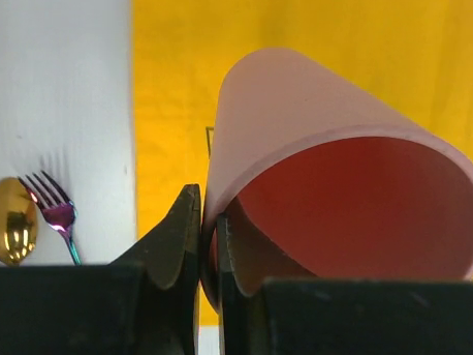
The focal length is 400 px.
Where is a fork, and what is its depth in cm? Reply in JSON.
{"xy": [51, 199], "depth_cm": 33.3}
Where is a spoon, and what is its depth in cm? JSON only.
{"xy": [9, 228], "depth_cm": 32.4}
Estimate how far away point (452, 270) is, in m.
0.128
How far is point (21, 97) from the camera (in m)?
0.309
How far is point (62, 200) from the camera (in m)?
0.334
